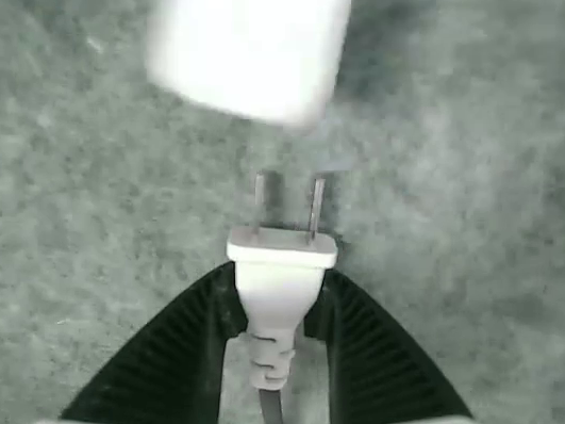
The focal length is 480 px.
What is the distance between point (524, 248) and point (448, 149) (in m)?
0.033

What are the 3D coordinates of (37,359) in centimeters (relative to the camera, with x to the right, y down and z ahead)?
(-7.4, 4.4, 15.0)

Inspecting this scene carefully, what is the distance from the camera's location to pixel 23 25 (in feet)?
0.327

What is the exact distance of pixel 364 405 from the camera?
8.3 centimetres

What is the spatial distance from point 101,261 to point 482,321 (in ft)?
0.332

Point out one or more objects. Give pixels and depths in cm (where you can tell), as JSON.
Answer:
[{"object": "white two-prong plug", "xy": [280, 268], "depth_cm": 11.0}, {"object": "grey tabletop", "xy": [514, 162], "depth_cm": 10.2}, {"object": "white outlet socket", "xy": [250, 32]}]

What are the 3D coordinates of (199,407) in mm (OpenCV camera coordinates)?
(-15, 34, 87)

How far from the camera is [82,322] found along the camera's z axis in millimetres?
140

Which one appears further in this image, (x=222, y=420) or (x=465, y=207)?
(x=222, y=420)

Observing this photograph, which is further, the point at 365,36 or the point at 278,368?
the point at 278,368

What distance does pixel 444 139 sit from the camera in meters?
0.101

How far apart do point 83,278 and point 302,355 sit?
6.3 cm

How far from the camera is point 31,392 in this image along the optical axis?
0.521 ft

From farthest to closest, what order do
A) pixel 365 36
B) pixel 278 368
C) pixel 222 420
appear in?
1. pixel 222 420
2. pixel 278 368
3. pixel 365 36

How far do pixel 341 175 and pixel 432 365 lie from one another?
4.4 cm

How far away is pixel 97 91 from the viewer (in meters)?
0.105

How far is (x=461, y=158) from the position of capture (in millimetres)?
103

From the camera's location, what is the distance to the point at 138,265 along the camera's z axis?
128 millimetres
